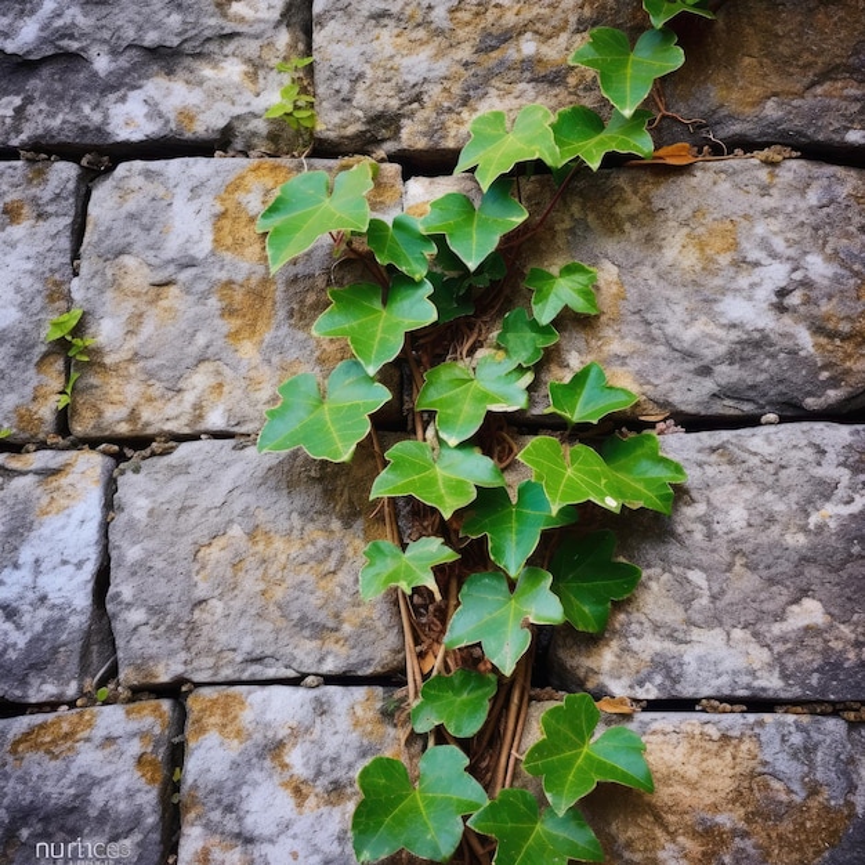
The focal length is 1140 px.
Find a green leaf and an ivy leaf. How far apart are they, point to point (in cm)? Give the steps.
Green leaf: pixel (415, 806), depth ≈ 55.7 cm
Ivy leaf: pixel (583, 755), depth ≈ 55.8 cm
Difference in the image plane ≈ 8.6 cm
Depth difference = 55.8 − 55.7 = 0.1 cm
Straight-line distance = √(difference in the image plane² + depth difference²) = √(8.6² + 0.1²) = 8.6 cm
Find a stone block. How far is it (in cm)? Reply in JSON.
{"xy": [198, 297], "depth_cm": 64.1}
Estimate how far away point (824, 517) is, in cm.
58.4
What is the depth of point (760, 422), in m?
0.608
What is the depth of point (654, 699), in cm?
58.6
